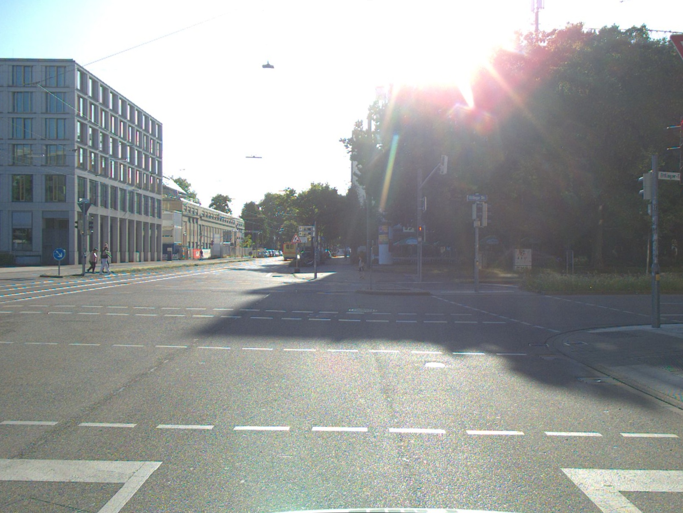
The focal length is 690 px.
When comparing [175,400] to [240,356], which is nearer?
[175,400]

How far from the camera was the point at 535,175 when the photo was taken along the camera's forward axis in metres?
41.9

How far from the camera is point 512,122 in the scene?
146 feet

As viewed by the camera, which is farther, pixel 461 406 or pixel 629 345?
pixel 629 345

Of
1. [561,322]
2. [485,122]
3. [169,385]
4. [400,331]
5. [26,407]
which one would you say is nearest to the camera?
[26,407]

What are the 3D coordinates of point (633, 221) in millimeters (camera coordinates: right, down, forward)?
(17550, -1998, 40801)

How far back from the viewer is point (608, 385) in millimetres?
8569

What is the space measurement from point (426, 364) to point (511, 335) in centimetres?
424

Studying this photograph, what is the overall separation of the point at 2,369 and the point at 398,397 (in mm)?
5215

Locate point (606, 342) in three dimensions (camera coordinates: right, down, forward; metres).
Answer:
(4.73, 1.46, 12.12)

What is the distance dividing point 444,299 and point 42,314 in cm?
1184

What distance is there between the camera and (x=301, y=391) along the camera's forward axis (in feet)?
26.1

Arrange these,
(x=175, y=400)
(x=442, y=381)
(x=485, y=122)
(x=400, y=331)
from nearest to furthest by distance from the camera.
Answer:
1. (x=175, y=400)
2. (x=442, y=381)
3. (x=400, y=331)
4. (x=485, y=122)

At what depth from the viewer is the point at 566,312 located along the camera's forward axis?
18.3m

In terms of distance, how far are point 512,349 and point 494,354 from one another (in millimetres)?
692

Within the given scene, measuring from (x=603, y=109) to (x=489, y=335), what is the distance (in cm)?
3197

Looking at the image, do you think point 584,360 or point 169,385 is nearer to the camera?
point 169,385

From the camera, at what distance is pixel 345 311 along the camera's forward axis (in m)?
18.5

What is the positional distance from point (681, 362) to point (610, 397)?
8.66ft

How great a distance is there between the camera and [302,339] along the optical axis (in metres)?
12.7

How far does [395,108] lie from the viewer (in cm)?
5099

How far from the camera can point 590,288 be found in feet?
80.1

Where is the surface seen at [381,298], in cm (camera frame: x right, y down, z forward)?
(133, 132, 2258)
